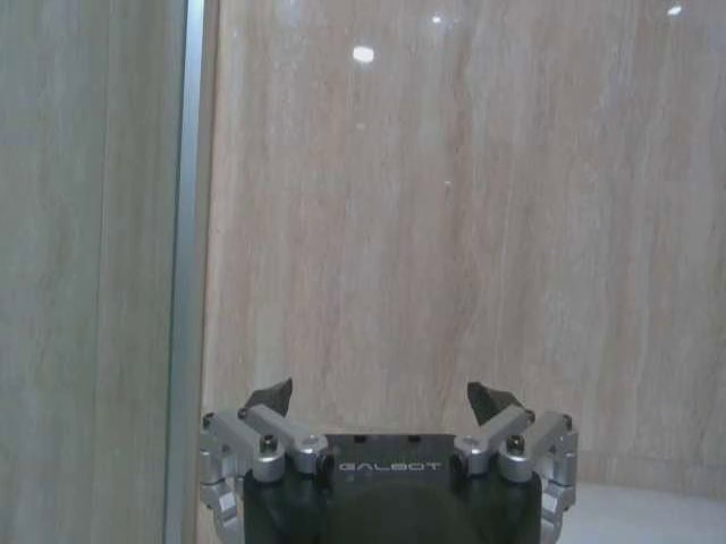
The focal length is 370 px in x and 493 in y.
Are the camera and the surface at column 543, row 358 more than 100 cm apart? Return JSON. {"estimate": false}
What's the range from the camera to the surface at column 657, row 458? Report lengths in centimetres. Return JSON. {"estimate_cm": 52.9}
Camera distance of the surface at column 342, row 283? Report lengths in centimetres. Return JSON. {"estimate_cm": 52.1}
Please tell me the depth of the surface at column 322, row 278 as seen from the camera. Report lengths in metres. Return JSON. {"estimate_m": 0.519}
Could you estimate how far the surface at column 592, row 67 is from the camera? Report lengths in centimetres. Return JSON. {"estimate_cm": 53.2}
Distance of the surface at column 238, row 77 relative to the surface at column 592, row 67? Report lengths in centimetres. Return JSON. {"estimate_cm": 51.0}
